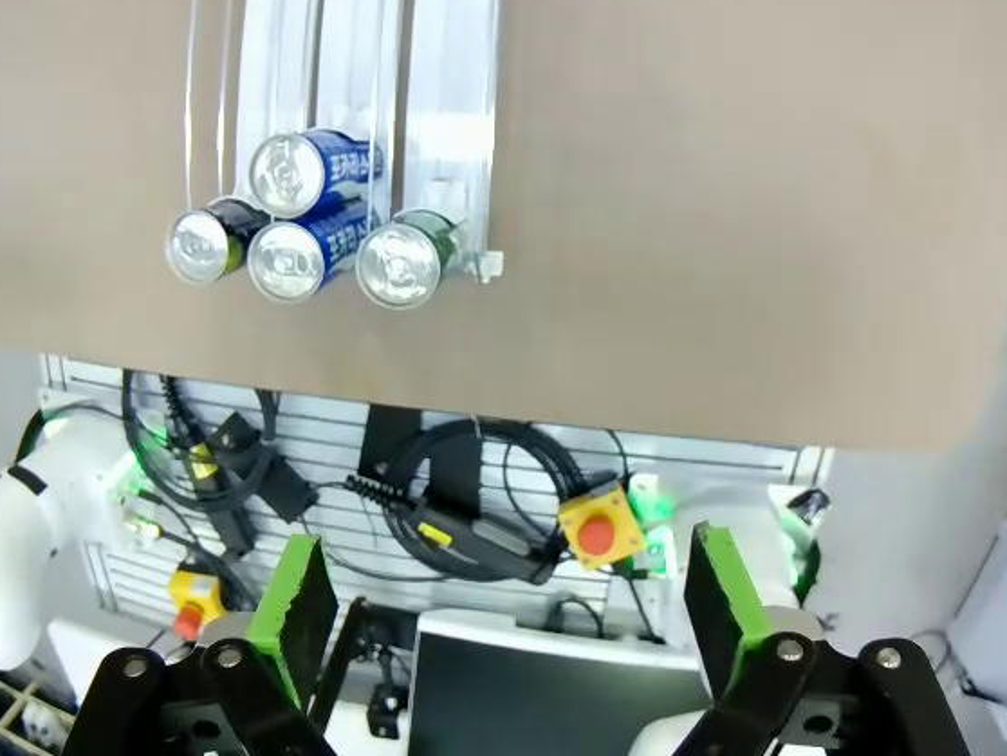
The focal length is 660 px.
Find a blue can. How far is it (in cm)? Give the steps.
Location: (295, 255)
Opposite edges: (303, 219), (320, 287)
Apparent size = sqrt((320 - 303)**2 + (287 - 219)**2) = 70 px
Real size ~ 4.3 cm
Depth = focal length * real size / apparent size = 660 * 4.3 / 70 = 40.5 cm
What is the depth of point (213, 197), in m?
0.52
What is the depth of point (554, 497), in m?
0.75
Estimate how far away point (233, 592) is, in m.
0.80
